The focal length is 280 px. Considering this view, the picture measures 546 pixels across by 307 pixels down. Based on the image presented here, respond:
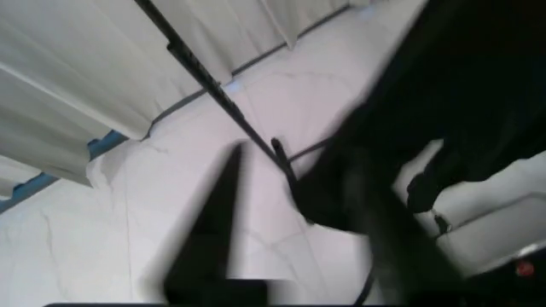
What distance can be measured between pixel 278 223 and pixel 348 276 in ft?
1.054

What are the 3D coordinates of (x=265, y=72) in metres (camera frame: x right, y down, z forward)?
(-0.032, -0.432, 1.471)

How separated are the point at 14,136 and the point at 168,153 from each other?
0.630 metres

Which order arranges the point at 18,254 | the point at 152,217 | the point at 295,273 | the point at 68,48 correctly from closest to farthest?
1. the point at 295,273
2. the point at 68,48
3. the point at 152,217
4. the point at 18,254

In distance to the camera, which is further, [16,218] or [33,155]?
[16,218]

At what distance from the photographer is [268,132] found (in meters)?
1.313

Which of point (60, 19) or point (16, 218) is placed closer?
point (60, 19)

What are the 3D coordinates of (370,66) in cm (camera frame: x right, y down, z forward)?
(44.7, -39.7, 125.4)

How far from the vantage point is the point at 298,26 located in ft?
4.688

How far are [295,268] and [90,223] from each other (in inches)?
45.50

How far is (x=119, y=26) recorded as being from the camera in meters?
1.166

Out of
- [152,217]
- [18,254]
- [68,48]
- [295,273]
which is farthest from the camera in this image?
[18,254]

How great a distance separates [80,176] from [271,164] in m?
1.069

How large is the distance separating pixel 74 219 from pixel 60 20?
103.6 cm

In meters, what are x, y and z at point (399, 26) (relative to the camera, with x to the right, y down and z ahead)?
(0.592, -0.597, 1.280)

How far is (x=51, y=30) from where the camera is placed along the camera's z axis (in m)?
1.067

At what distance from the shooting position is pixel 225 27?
4.466 ft

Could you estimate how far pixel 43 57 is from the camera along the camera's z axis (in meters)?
1.097

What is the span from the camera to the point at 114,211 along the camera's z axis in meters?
1.445

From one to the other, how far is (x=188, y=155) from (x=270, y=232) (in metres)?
0.608

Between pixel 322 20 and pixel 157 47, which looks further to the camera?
pixel 322 20

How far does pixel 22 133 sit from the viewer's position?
119.1 cm

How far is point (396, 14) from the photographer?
131.4 cm
